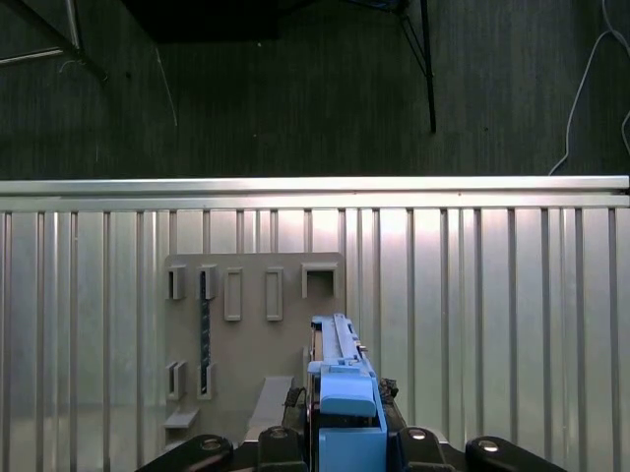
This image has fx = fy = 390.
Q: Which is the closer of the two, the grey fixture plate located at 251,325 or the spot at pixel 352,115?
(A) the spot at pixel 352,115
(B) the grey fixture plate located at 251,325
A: B
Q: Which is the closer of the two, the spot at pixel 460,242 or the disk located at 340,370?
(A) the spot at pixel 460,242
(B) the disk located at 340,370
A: B
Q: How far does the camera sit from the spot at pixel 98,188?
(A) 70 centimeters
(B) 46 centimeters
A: B
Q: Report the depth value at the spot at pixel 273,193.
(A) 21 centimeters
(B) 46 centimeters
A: B
